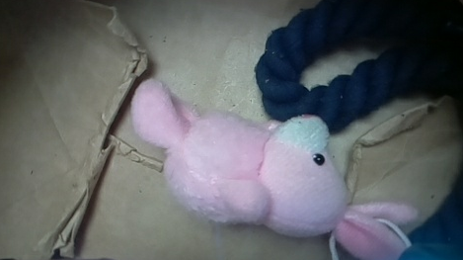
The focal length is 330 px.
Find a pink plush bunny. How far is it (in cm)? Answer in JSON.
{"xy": [234, 169], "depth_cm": 10.1}
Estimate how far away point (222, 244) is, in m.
0.14
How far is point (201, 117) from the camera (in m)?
0.11
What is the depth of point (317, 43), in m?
0.12
